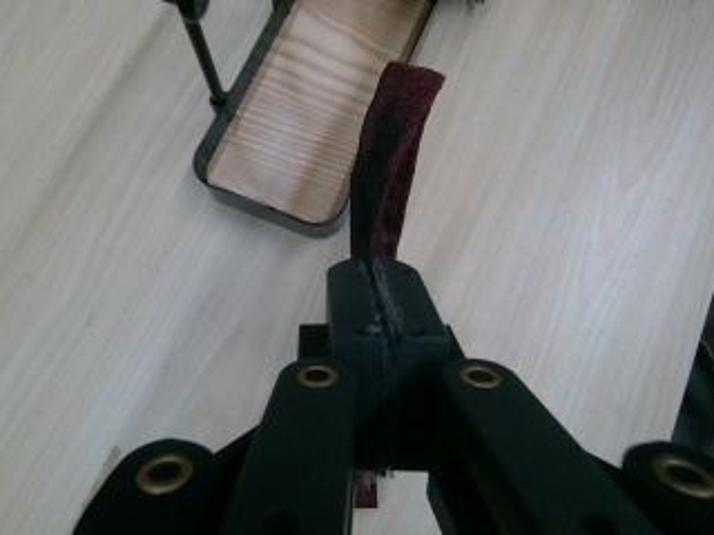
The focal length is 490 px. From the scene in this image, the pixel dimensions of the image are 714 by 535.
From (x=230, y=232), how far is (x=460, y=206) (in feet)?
0.490

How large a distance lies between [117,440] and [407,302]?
0.827 feet

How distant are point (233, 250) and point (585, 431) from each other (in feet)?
0.777

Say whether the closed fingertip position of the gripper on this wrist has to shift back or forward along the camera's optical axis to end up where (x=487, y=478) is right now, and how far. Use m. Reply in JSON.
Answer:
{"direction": "back", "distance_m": 0.054}

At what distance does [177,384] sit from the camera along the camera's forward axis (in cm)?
28.5

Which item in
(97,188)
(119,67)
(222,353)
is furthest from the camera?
(119,67)

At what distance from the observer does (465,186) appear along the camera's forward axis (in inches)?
12.66

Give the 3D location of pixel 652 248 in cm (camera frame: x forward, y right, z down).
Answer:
(31.5, 18.5, -1.2)

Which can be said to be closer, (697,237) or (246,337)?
(246,337)

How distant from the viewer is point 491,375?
3.06 inches

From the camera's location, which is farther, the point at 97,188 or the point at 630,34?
the point at 630,34

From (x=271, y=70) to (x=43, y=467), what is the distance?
288 mm

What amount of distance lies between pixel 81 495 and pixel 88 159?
21.4 centimetres

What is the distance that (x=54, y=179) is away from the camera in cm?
31.4

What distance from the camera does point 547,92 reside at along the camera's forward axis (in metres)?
0.340

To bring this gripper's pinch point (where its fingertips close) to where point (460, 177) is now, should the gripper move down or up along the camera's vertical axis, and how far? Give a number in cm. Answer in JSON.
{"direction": "up", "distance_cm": 6.7}

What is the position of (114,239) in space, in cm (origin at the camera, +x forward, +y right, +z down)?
(30.5, -15.8, -1.8)

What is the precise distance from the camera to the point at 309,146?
31.6cm

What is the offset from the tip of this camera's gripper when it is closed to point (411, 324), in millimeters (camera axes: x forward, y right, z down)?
(-25, 8, 3)

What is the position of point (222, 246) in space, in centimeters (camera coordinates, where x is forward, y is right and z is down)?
(30.6, -8.7, -1.4)

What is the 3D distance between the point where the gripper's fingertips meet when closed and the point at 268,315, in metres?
0.193

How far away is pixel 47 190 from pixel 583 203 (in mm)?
354

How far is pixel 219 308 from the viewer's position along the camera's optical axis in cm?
29.6

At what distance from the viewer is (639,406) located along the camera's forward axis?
292 mm

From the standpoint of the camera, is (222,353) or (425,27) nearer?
(222,353)

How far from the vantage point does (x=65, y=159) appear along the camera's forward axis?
318mm

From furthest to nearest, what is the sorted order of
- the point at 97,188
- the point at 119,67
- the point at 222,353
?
the point at 119,67 → the point at 97,188 → the point at 222,353
